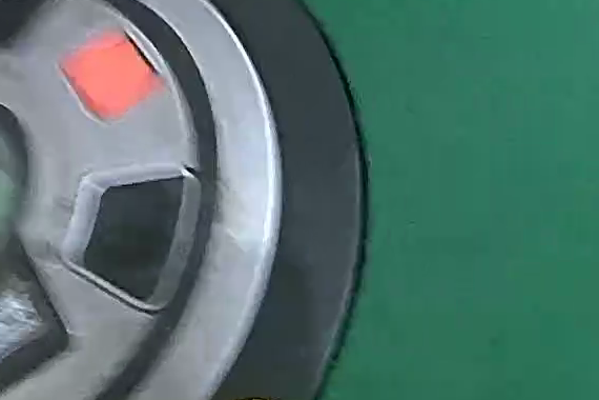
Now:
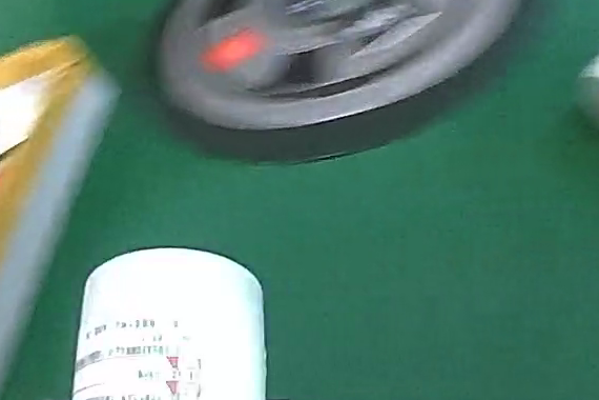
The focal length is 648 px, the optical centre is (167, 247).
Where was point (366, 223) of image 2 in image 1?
out of view
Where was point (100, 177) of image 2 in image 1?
out of view
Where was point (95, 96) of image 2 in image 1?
out of view
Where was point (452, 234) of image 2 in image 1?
out of view
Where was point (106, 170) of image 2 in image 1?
out of view
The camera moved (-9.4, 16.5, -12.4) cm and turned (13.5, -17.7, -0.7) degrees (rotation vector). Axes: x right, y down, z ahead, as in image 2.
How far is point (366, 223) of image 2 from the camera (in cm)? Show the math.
Same point in image 1: out of view, so can't triangulate
Depth ≈ 23.1 cm
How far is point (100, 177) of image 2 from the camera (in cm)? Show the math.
Same point in image 1: out of view, so can't triangulate
Depth ≈ 32.7 cm
